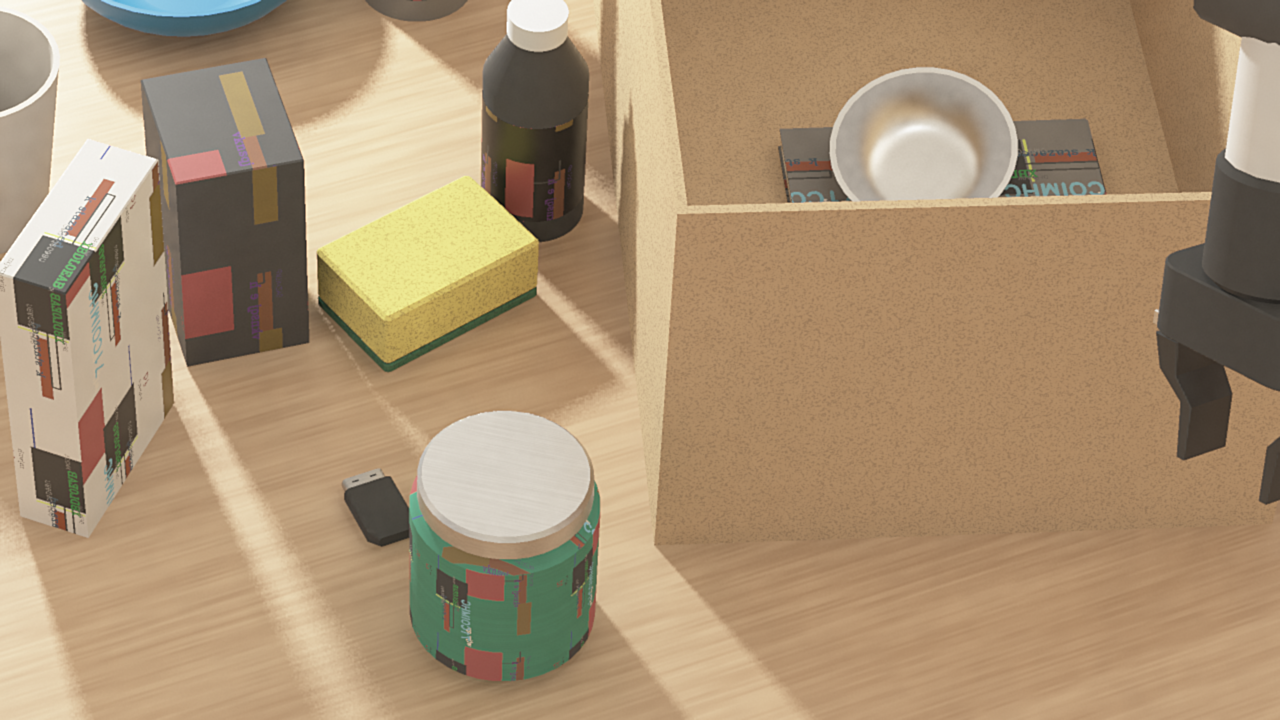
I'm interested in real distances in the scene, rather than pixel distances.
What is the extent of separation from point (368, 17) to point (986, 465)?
0.477 meters

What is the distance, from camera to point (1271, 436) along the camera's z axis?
1.808 m

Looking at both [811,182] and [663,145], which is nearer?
[663,145]

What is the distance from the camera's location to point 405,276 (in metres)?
1.891

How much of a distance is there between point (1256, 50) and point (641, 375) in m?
0.558

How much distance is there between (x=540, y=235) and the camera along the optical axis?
1.964 metres

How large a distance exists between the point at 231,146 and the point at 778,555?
12.78 inches

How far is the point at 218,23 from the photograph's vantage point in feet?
6.641

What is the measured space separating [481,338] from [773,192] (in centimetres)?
18.4

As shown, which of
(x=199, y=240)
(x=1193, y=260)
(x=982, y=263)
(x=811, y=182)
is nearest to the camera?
(x=1193, y=260)

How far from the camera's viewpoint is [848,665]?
178.3 cm

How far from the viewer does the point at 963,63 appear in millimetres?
2072

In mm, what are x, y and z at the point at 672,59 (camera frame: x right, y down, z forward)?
(17, -162, 2064)

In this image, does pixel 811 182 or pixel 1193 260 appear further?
pixel 811 182

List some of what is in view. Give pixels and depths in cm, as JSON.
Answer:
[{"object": "sponge", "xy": [427, 273], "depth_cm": 189.3}, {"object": "bowl", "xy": [923, 139], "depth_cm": 198.7}]

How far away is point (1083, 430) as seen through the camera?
1.794 meters

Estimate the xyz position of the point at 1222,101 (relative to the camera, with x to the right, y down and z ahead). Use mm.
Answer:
(290, -129, 1909)

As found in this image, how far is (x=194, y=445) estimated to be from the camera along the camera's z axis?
1860mm
